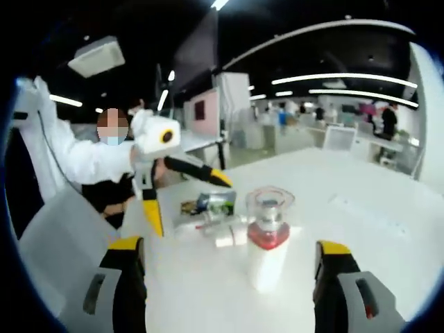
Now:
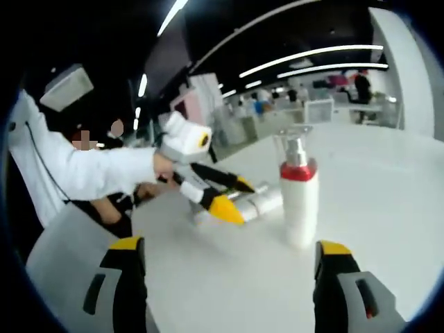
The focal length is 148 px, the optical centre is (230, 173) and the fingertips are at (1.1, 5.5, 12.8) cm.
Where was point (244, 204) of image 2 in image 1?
[222, 229]
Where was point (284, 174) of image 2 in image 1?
[250, 235]
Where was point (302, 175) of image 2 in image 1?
[266, 244]
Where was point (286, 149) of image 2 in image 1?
[258, 210]
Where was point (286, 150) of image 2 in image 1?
[258, 211]
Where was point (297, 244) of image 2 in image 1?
[257, 288]
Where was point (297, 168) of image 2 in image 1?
[264, 235]
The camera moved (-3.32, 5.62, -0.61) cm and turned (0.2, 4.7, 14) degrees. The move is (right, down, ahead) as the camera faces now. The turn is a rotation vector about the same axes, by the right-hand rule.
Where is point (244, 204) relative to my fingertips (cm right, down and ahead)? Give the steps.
Match in image 1: (222, 229)
Lens distortion: too large to triangulate
Depth ≈ 28.2 cm
Right of the camera = (x - centre x) × depth / focal length = (244 - 230) × 28.2 / 148 = 2.7 cm
Down from the camera = (y - centre y) × depth / focal length = (204 - 173) × 28.2 / 148 = 5.9 cm
From the fingertips = (right, down, depth) - fingertips = (2.7, 5.9, 28.2) - (1.1, 5.5, 12.8) = (1.6, 0.4, 15.4) cm
Would the fingertips close on that exact spot? no
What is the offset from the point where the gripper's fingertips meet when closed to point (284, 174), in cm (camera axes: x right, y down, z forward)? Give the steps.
Match in image 1: (250, 235)
Lens distortion: small
Without the rotation = (250, 235) rotated by (-0.2, -4.7, -14) degrees = (252, 230)
Parallax in y = 230 - 174 = 56 px
Pixels from centre = 230 - 173 = 57 px
Depth = (focal length × move down - pixels from centre × move ahead) / parallax = (148 × 5.62 - 57 × (-0.61)) / 56 = (831.76 - (-34.77)) / 56 = 866.53 / 56 = 15.5 cm
Right of the camera ≈ 5.9 cm
Down from the camera ≈ 0.1 cm
From the fingertips = (right, down, depth) - fingertips = (5.9, 0.1, 15.5) - (1.1, 5.5, 12.8) = (4.8, -5.4, 2.7) cm
Would the fingertips close on that exact spot? no
